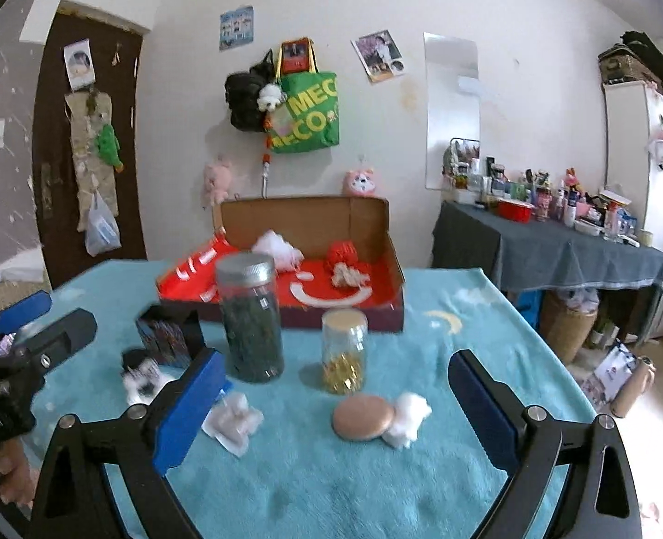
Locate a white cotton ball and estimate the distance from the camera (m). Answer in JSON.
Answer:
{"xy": [409, 419], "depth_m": 0.207}

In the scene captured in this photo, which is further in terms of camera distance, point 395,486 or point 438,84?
point 438,84

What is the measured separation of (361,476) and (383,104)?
1462 mm

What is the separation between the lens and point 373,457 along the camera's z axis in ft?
0.625

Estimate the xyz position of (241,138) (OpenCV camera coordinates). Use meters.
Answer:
(-0.480, -0.700, 1.359)

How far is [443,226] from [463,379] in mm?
1342

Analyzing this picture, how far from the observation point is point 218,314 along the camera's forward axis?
0.371m

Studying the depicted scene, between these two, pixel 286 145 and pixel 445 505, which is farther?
pixel 286 145

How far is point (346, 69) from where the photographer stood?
46.51 inches

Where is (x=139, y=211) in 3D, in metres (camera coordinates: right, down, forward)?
(-1.272, -0.389, 1.556)

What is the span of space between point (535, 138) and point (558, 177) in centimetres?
26.6

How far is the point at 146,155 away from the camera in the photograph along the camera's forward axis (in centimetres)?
142.9

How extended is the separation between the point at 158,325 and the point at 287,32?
5.171 feet

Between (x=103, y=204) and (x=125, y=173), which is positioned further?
(x=125, y=173)

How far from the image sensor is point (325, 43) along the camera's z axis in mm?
1133

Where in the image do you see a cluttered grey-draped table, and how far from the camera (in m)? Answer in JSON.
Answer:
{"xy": [568, 254], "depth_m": 0.726}

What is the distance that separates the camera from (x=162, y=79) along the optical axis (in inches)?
48.92

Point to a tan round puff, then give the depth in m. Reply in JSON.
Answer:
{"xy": [363, 416], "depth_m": 0.217}

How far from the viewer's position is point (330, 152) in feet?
4.436

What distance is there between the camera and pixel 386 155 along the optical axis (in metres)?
1.328
